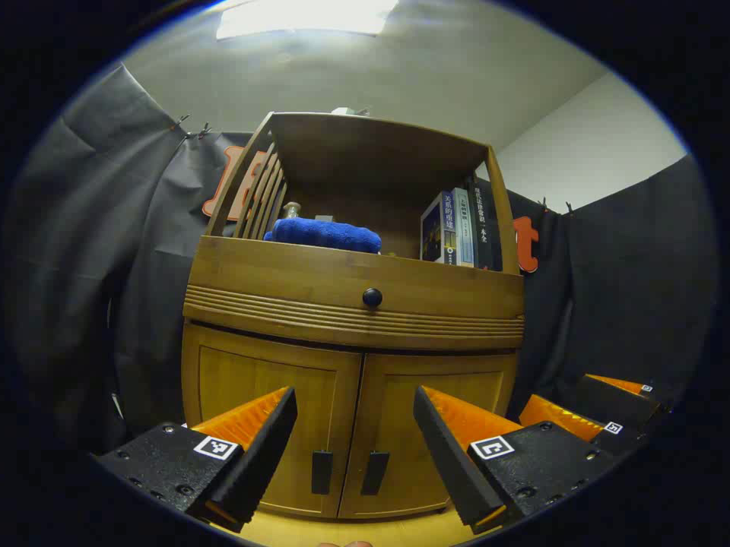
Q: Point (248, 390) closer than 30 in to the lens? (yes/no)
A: yes
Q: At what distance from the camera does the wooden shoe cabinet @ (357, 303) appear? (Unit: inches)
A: 12.0 in
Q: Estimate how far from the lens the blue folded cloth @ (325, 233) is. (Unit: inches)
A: 14.3 in
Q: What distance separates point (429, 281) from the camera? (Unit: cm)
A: 32.1 cm
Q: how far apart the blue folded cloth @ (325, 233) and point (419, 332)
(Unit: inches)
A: 8.4 in
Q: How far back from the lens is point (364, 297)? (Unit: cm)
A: 30.0 cm
